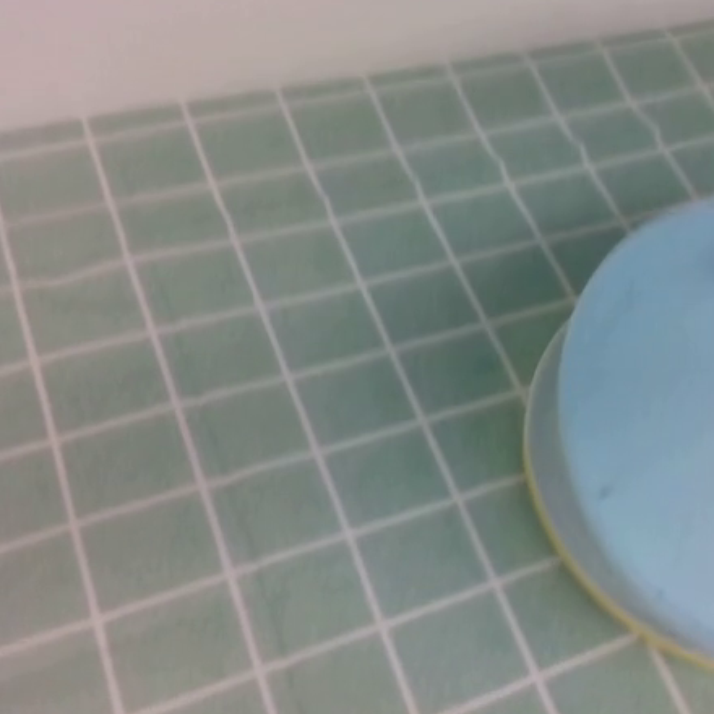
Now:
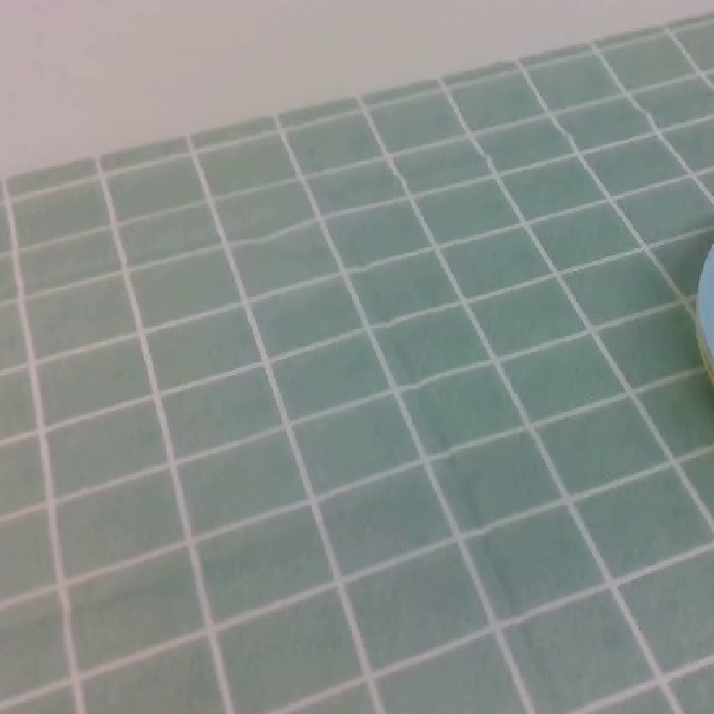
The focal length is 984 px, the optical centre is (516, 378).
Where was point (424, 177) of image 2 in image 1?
[252, 216]
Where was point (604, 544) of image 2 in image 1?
[416, 680]
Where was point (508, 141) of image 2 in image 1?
[349, 180]
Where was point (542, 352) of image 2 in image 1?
[368, 443]
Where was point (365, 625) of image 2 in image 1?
out of view
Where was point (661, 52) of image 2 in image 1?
[520, 87]
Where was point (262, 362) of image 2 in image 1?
[49, 441]
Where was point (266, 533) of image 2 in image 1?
[44, 656]
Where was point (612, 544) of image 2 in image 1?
[424, 680]
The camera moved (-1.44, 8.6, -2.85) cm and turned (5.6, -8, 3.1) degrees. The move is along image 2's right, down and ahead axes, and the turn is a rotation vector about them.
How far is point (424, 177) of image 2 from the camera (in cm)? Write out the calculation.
Same point in image 1: (252, 216)
Lens distortion: small
Corrected for the turn = (252, 216) rotated by (-5.6, 8, -3.1) degrees = (391, 327)
Parallax in y = 327 - 177 = 150 px
Pixels from centre = 327 - 378 = -51 px
Depth = (focal length * move down - pixels from centre * move ahead) / parallax = (984 * 8.6 - (-51) * (-2.85)) / 150 = (8462.4 - 145.35) / 150 = 8317.05 / 150 = 55.4 cm
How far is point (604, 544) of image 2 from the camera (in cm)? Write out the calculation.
Same point in image 1: (416, 680)
Lens distortion: small
Corrected for the turn = (416, 680) rotated by (-5.6, 8, -3.1) degrees = (572, 789)
Parallax in y = 789 - 544 = 245 px
Pixels from centre = 789 - 378 = 411 px
Depth = (focal length * move down - pixels from centre * move ahead) / parallax = (984 * 8.6 - 411 * (-2.85)) / 245 = (8462.4 - (-1171.35)) / 245 = 9633.75 / 245 = 39.3 cm
